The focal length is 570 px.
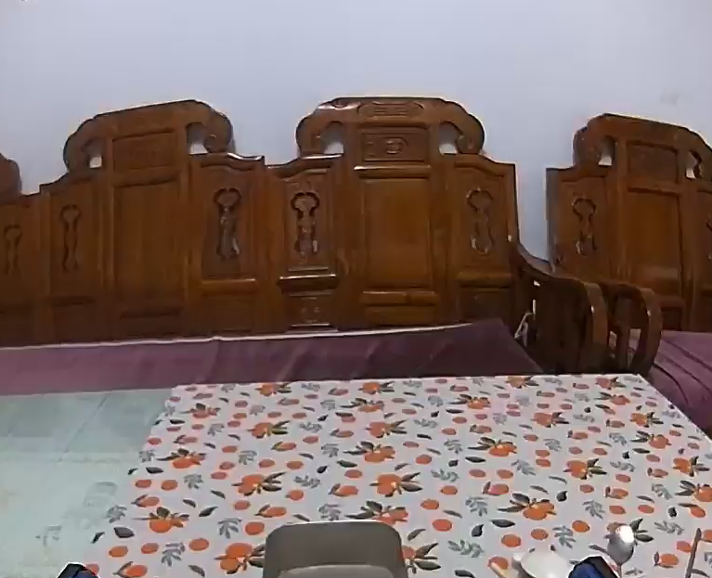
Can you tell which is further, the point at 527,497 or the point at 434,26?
the point at 434,26

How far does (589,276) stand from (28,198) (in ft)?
5.616

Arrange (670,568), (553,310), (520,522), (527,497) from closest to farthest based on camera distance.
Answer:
(670,568) < (520,522) < (527,497) < (553,310)

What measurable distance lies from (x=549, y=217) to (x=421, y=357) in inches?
25.57

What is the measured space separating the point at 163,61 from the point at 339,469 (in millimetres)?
1375

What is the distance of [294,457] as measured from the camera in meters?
0.708

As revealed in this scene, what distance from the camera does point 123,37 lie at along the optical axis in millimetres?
1525

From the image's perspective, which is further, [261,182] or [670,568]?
[261,182]

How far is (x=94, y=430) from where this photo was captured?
2.592 ft

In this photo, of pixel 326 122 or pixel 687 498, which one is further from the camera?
pixel 326 122

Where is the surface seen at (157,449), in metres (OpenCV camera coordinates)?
(-0.274, 0.214, 0.728)

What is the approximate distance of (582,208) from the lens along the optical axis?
1.601 meters

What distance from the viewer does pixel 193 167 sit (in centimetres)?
157.6

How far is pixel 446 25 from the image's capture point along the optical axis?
1549 millimetres

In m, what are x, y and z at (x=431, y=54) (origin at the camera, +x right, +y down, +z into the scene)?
(0.219, -0.695, 1.566)

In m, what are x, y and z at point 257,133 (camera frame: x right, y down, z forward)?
(-0.277, -0.460, 1.602)

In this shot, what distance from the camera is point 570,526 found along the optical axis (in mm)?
555

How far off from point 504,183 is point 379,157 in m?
0.362

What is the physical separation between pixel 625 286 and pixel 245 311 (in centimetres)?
98.5

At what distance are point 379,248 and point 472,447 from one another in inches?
36.14

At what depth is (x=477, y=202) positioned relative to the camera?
62.66 inches

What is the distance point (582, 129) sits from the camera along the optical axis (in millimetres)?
1596

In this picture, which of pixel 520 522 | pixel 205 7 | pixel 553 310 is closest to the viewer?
pixel 520 522
